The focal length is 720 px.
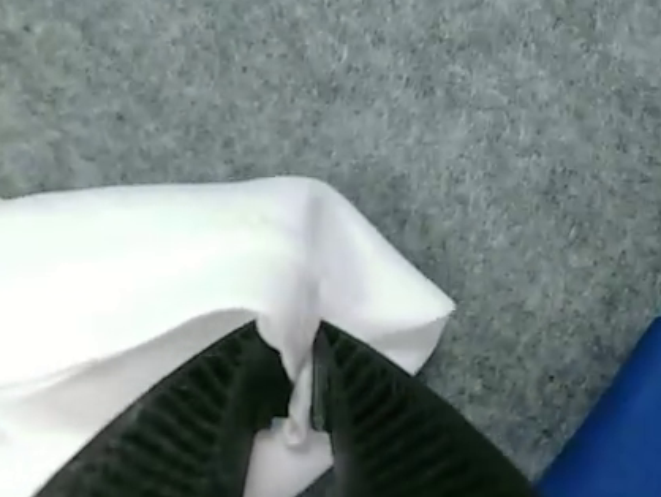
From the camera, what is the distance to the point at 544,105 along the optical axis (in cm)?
15.8

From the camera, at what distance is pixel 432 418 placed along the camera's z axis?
106 millimetres

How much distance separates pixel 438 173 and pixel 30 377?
0.09 meters

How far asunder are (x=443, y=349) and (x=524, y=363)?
1.8cm

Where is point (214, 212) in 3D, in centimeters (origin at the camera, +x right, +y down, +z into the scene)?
(-2.2, -0.7, 13.5)

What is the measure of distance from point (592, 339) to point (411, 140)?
59mm

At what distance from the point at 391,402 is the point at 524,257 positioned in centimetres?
6.0

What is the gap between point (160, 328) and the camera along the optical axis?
0.424 ft

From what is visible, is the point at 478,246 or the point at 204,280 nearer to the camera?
the point at 204,280

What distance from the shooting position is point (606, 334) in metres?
0.16

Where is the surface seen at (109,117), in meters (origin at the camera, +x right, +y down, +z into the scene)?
(-0.043, -0.025, 0.141)

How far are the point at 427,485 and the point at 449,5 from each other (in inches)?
4.14

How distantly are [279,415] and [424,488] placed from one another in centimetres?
4.3

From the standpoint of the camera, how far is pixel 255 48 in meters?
0.15

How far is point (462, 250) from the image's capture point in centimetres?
15.2

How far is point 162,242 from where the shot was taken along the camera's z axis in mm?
133

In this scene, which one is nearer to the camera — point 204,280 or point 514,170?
point 204,280

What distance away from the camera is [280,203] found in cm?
13.8

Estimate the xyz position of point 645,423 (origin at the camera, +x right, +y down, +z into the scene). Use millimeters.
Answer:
(61, 34, 140)

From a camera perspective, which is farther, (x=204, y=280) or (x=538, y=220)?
(x=538, y=220)

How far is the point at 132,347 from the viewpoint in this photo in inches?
5.06
